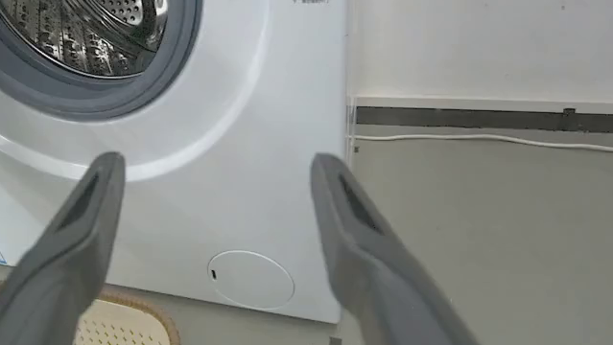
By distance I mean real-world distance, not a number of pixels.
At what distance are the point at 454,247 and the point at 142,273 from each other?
0.474m

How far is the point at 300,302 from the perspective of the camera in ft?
2.051

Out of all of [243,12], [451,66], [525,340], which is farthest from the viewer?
[451,66]

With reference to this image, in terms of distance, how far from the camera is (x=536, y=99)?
0.998m

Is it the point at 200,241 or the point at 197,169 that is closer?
the point at 197,169

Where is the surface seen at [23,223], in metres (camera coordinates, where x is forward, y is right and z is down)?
(0.623, -0.405, 0.077)

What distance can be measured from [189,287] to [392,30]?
619mm

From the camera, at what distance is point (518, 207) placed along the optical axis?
866 millimetres

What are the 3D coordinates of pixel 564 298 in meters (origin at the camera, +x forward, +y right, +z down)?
(0.718, 0.337, 0.166)

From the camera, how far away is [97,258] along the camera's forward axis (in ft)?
0.277

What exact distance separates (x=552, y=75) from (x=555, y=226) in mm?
305

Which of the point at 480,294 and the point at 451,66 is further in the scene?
the point at 451,66

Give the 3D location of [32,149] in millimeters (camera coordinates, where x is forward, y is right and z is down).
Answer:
(552, -349, -27)

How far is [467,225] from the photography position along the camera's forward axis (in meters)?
0.833

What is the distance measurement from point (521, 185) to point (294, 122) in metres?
0.593

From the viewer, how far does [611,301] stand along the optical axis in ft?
2.346

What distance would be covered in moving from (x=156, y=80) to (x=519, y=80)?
2.470 feet

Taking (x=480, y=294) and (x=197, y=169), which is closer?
(x=197, y=169)

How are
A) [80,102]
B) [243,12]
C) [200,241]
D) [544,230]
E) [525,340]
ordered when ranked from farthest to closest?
[544,230]
[525,340]
[200,241]
[80,102]
[243,12]

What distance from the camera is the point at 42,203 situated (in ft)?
1.931

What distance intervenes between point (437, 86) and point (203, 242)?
628 mm

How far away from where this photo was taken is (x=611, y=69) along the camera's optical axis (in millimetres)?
947

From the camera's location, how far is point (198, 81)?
46.6cm
